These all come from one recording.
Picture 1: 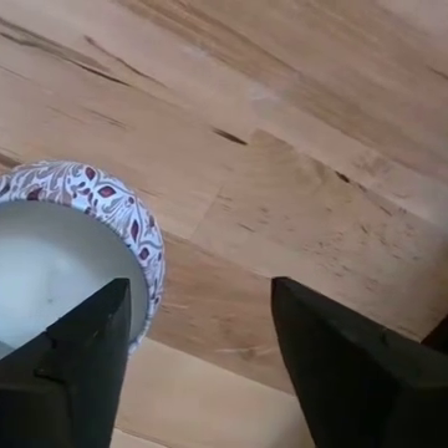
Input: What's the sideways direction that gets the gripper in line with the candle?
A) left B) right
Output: A
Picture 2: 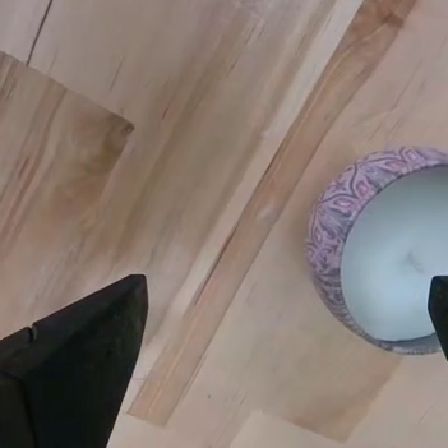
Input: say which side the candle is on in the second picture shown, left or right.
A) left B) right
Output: B
